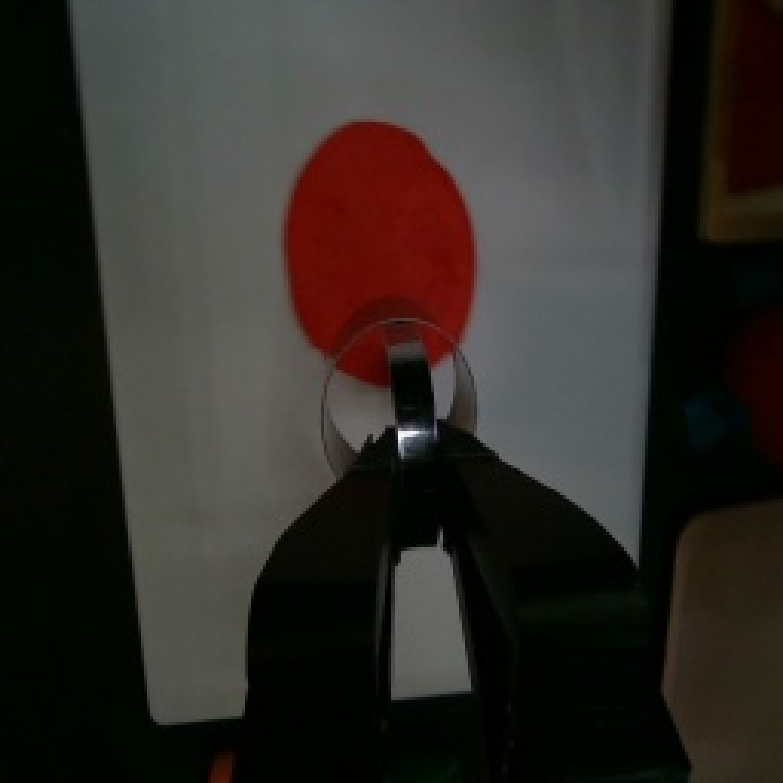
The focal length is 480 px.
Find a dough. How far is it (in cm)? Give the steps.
Location: (383, 237)
Edges: (285, 232), (474, 248)
Size in the image = √((474 − 285)² + (248 − 232)²) = 190 px
True size ≈ 9.0 cm
Distance from the camera = focal length × true size ÷ size in the image = 480 × 9.0 ÷ 190 = 22.7 cm
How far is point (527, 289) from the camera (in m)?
0.239
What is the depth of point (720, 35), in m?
0.220
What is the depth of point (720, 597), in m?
0.267
